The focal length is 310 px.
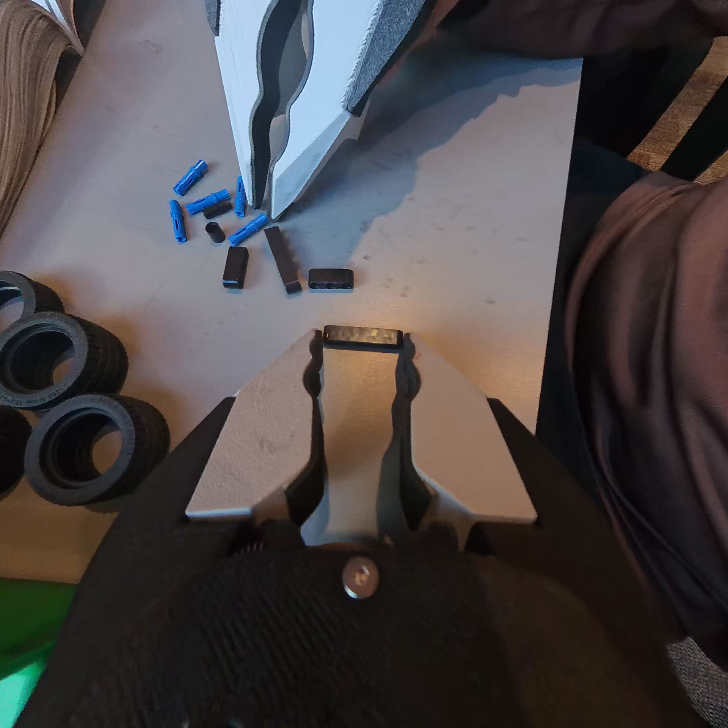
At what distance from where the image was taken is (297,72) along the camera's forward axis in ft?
0.52

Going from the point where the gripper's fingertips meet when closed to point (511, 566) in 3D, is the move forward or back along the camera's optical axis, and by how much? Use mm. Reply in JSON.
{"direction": "back", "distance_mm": 97}

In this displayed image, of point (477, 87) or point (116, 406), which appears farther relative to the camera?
point (477, 87)

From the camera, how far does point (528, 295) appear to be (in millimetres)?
162

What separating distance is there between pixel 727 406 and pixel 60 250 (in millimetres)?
350

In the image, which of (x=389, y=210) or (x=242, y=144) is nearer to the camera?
(x=242, y=144)

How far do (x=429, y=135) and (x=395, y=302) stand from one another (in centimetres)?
11.3

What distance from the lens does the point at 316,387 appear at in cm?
11.2

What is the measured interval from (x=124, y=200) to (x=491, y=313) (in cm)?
21.3

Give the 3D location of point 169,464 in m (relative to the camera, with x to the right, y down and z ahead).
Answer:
(-0.046, 0.024, 0.073)

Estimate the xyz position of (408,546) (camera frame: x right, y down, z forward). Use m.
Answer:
(0.019, 0.079, 0.133)

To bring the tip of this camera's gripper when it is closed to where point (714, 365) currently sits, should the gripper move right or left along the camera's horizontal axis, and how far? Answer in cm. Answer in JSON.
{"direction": "right", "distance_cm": 18.1}

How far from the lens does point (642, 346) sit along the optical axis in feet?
0.61

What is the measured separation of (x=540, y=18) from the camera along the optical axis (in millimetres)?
180

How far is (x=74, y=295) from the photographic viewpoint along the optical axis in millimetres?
158

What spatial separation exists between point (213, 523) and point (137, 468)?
0.09m

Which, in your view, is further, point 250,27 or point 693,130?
point 693,130

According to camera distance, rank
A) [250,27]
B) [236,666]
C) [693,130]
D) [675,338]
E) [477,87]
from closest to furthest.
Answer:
[236,666] → [250,27] → [675,338] → [477,87] → [693,130]

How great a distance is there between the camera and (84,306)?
156 mm

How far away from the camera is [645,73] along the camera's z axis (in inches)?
24.04

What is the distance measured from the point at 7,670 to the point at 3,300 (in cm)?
16.4

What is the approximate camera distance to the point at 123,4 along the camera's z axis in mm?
208

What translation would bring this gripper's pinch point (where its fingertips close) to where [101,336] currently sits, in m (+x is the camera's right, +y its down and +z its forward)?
(-0.118, 0.003, -0.015)

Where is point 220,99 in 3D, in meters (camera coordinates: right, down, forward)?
(-0.090, -0.165, 0.190)

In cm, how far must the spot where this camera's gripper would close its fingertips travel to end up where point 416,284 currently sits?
4.1

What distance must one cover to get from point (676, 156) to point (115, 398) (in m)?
0.59

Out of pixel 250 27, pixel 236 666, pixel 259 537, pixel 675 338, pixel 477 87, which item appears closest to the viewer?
pixel 236 666
